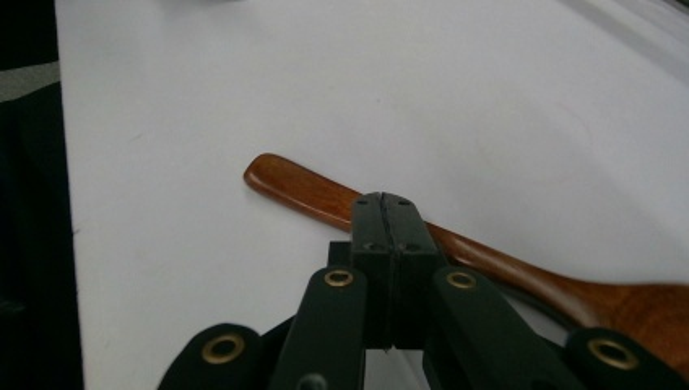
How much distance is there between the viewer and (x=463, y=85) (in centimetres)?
14.3

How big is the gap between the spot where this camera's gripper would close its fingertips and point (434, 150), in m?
0.038

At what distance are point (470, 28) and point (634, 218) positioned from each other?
103 mm

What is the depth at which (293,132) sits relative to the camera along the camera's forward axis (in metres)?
0.144

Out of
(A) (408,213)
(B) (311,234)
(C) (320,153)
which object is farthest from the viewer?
(C) (320,153)

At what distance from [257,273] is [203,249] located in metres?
0.023

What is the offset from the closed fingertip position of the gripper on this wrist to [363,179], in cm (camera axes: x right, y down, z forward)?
(-0.2, -1.2, 1.6)

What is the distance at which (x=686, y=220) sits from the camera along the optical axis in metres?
0.105

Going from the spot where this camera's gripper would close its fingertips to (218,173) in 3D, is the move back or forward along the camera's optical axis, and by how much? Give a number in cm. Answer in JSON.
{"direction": "forward", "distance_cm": 2.7}

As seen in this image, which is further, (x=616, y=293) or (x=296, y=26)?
(x=296, y=26)

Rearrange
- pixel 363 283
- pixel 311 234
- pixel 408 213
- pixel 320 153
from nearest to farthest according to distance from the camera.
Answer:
pixel 363 283 → pixel 408 213 → pixel 311 234 → pixel 320 153

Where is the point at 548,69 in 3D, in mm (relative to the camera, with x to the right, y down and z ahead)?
(82, -51, 141)

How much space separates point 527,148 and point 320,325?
10.4cm

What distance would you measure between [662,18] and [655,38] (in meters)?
0.013

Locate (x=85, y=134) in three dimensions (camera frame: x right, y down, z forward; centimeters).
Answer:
(-11.9, -2.8, 16.2)

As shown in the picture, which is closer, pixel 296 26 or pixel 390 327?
pixel 390 327

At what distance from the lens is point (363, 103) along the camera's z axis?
147 mm

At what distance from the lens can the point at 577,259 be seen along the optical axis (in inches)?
4.10

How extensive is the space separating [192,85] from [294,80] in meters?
0.051

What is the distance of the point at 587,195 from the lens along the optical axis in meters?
0.113

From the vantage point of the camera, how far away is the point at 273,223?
0.125m

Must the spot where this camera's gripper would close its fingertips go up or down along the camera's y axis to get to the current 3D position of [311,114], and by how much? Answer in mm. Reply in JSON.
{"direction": "up", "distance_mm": 40}

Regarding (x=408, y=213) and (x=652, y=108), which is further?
(x=652, y=108)

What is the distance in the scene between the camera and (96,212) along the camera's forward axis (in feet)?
0.455

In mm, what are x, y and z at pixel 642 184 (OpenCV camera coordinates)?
(96, -3, 112)

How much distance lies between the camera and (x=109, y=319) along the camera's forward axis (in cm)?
11.6

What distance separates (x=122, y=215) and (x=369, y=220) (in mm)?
105
